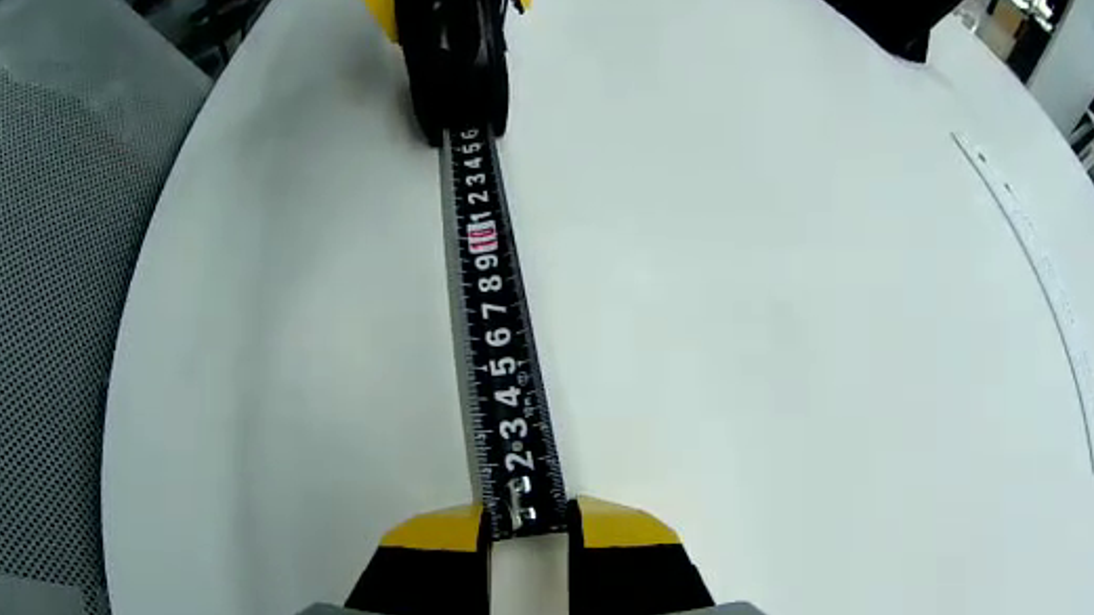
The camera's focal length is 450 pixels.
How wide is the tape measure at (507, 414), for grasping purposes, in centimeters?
2.3 cm
